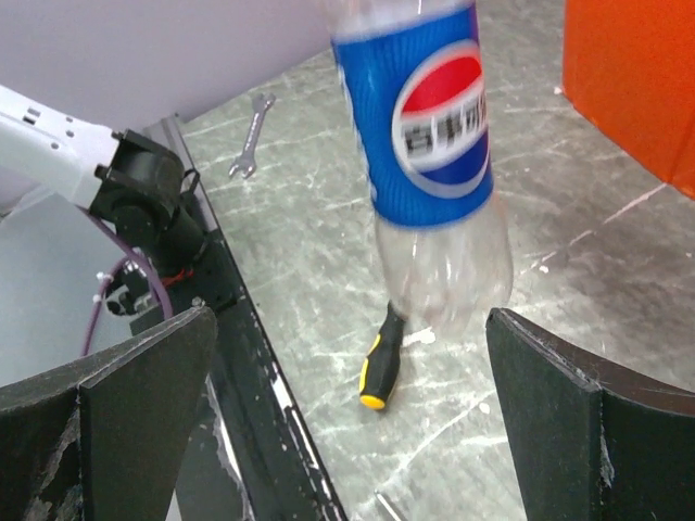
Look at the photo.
**Does the yellow-handled screwdriver at x=381, y=363 fall short of being as close to the camera as the Pepsi bottle at x=403, y=40?**
yes

**With fake shallow focus locked on the nearest part of the scene, which of the yellow-handled screwdriver at x=381, y=363 or the Pepsi bottle at x=403, y=40 would look crisper?**
the Pepsi bottle

